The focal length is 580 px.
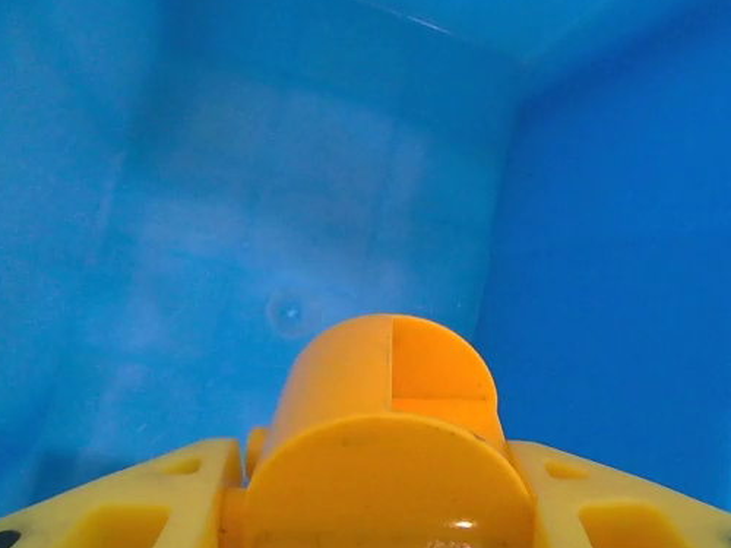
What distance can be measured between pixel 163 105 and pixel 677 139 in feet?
0.476

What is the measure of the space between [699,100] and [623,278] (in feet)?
0.148

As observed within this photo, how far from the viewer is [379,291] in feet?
0.639

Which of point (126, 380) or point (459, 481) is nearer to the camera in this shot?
point (459, 481)

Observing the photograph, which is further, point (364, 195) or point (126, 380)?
point (364, 195)

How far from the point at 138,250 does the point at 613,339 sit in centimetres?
13.6

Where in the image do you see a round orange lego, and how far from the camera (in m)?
[385,421], 0.069 m

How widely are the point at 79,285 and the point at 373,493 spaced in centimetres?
12.8

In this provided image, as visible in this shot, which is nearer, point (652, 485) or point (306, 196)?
point (652, 485)

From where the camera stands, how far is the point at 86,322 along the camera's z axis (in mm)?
168

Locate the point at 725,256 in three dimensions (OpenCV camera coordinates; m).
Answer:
(0.074, -0.004, 0.116)

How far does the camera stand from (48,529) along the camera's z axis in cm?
6.5

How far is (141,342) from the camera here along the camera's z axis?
17.3cm

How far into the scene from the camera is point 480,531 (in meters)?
0.072

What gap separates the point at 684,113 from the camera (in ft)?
0.442

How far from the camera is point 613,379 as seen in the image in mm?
140

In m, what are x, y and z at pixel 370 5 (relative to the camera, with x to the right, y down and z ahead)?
(0.002, -0.093, 0.194)

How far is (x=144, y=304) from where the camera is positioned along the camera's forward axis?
0.570ft
